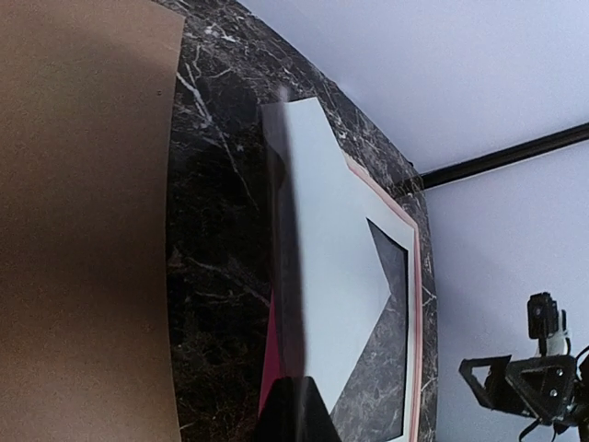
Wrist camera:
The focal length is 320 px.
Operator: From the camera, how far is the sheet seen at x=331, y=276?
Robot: 32.7cm
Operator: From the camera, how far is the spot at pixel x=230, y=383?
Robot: 21.8cm
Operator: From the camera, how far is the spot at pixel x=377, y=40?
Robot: 42.2cm
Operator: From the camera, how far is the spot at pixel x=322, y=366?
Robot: 27.8cm
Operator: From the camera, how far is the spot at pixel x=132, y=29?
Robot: 21.7cm
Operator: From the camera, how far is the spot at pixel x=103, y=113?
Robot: 19.0cm
